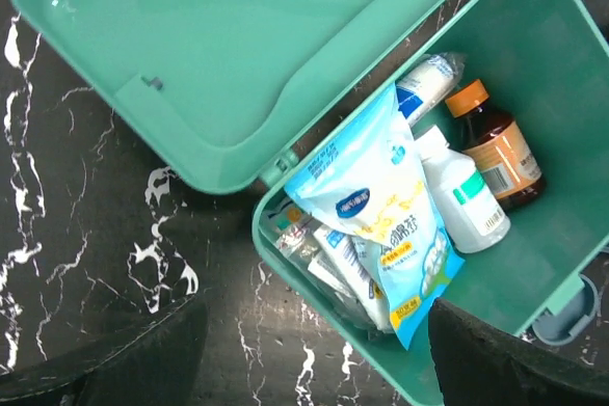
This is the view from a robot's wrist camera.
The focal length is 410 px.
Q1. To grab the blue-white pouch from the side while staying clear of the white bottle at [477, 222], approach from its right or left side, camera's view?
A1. Left.

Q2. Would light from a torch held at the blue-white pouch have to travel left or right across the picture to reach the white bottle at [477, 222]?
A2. Right.

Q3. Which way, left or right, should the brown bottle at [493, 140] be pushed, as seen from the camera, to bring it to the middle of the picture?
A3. Left.

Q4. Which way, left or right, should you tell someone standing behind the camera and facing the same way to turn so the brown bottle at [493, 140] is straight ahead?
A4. Right.

